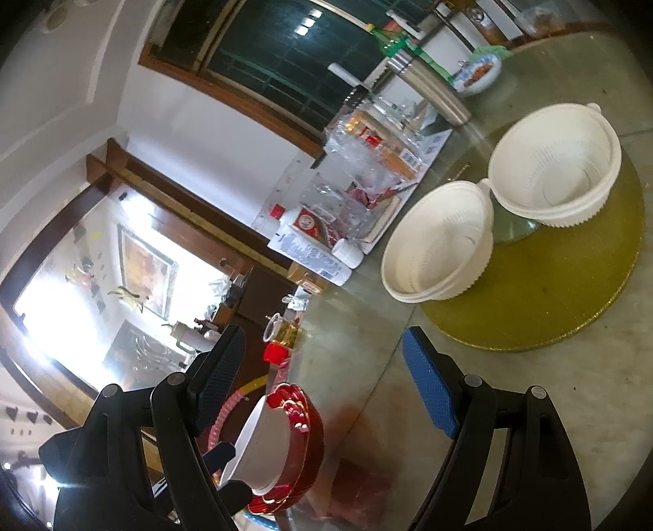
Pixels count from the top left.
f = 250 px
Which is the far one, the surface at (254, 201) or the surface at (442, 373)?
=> The surface at (254, 201)
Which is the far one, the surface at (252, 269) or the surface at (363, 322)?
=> The surface at (252, 269)
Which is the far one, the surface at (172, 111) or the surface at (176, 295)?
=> The surface at (176, 295)
